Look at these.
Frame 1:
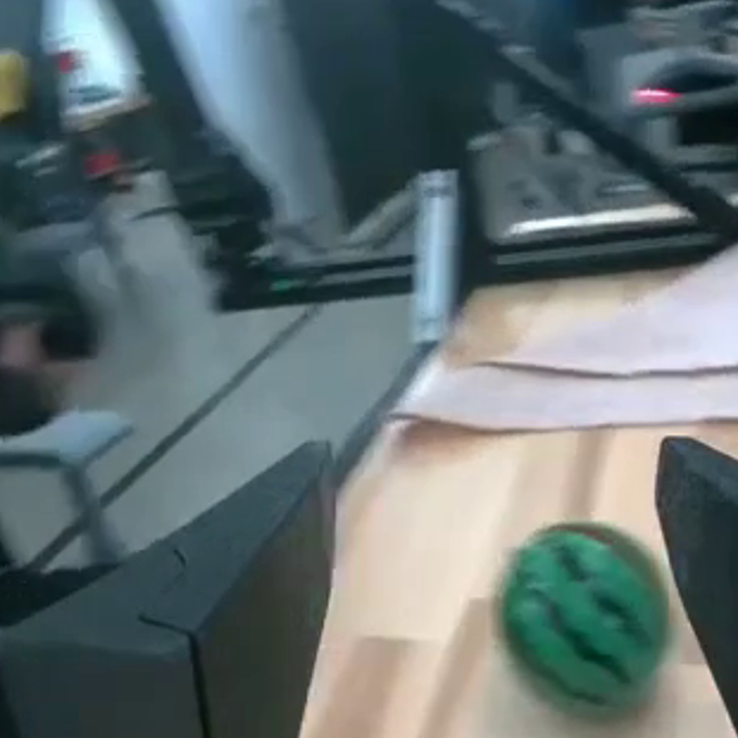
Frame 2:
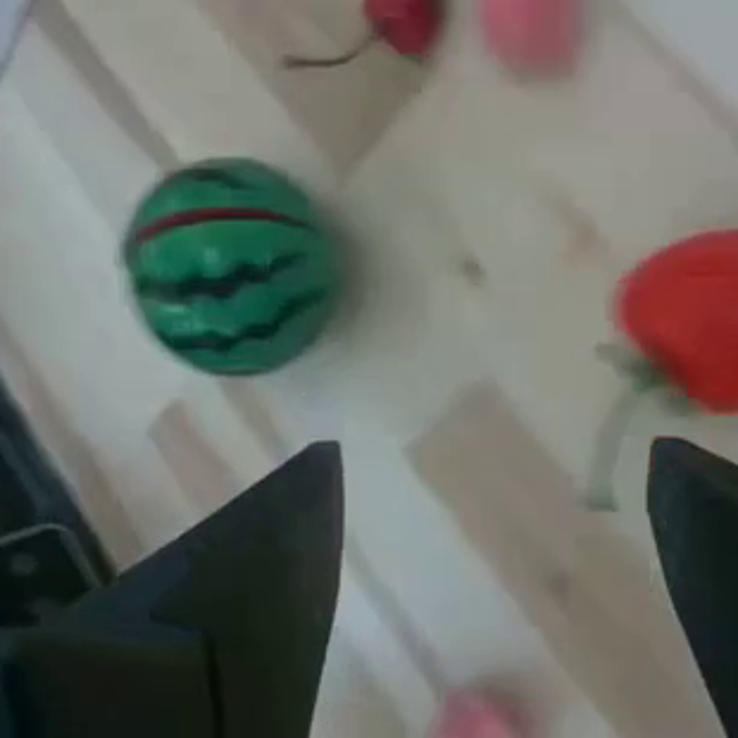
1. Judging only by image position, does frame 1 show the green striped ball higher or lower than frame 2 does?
lower
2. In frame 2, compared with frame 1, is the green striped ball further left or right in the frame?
left
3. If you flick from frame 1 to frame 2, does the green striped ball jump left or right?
left
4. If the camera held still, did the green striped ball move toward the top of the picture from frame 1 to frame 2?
yes
